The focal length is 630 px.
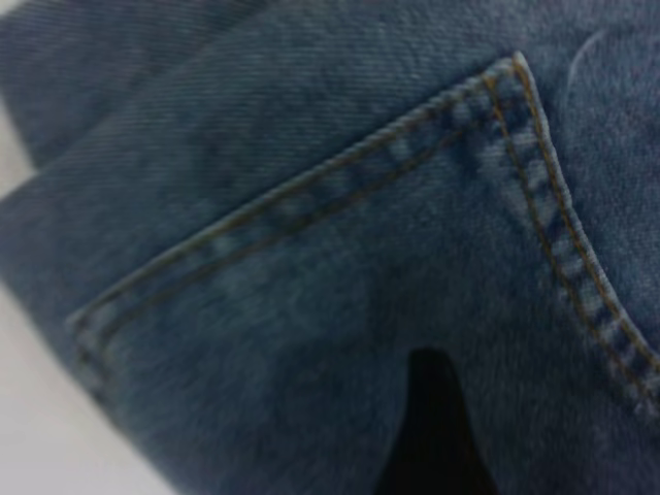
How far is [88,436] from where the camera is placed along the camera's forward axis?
0.187 metres

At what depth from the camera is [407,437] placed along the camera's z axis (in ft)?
0.309

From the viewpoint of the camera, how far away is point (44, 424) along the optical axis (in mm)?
184

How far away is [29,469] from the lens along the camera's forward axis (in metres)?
0.184

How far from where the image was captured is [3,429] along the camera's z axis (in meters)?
0.183

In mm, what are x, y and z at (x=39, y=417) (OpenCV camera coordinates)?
(-85, 47, 184)

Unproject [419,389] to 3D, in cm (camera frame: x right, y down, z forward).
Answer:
(1.4, 2.3, 10.9)

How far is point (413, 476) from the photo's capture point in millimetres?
83

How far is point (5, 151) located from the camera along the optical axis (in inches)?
7.03

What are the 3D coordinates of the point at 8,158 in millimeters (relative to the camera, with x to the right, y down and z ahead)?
(-91, -27, 178)

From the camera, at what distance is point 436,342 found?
151 mm

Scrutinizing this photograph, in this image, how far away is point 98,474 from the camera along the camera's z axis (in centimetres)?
18.8
